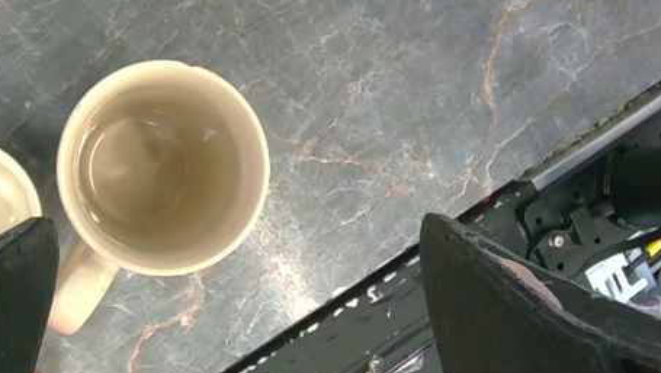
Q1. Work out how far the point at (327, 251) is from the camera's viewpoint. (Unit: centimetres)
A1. 44.4

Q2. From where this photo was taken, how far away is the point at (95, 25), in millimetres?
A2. 379

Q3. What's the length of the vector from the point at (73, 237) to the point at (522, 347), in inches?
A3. 13.1

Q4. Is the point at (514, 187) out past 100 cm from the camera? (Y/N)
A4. N

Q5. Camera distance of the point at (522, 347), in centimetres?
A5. 10.1

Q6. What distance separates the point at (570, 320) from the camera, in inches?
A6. 3.6

